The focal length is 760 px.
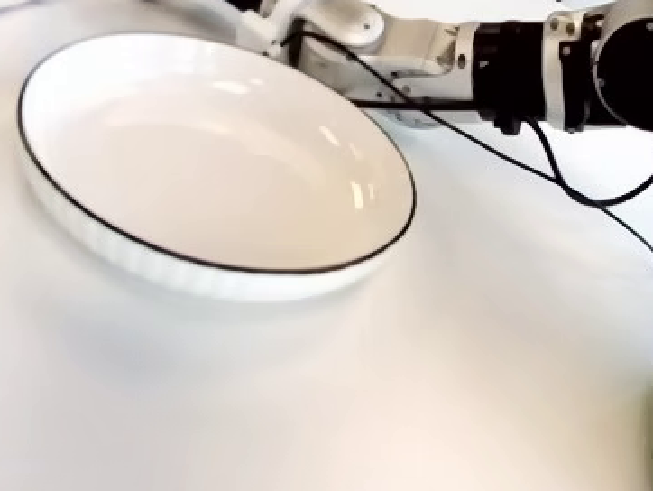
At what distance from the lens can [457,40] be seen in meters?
0.428

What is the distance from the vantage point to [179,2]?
0.507m

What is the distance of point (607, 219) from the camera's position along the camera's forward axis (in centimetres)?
51.5

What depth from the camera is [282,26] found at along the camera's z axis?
457 millimetres

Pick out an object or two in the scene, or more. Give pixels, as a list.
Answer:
- plate [211,159]

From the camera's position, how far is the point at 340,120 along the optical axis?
41.4 cm

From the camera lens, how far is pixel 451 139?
0.510 m
